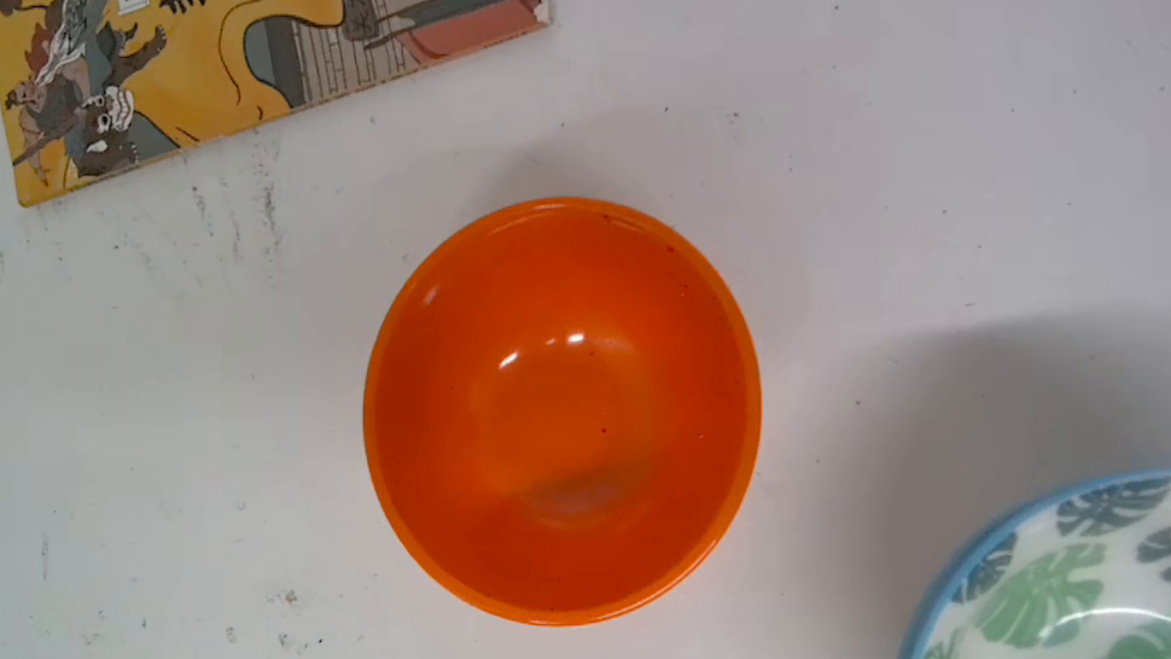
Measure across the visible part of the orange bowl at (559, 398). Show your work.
True span ≈ 11.0 cm
Edge pixels: (562, 199), (562, 623)
Span in pixels = 623 − 199 = 424 px
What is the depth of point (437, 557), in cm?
22.9
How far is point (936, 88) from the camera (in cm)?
26.3
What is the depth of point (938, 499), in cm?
25.1
